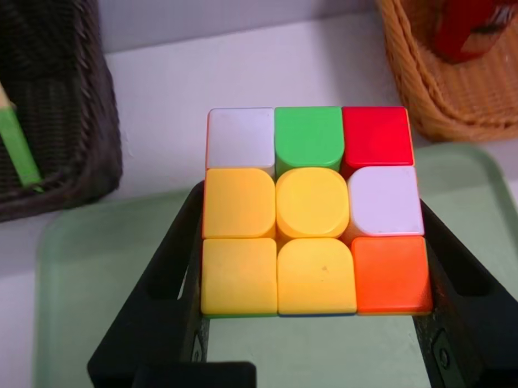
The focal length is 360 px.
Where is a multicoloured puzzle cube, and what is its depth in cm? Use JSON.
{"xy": [314, 271], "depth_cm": 9.4}
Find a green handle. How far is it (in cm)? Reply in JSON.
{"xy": [16, 146], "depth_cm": 26.1}
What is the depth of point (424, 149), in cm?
30.7
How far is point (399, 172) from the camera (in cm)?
10.2
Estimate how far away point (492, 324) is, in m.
0.077
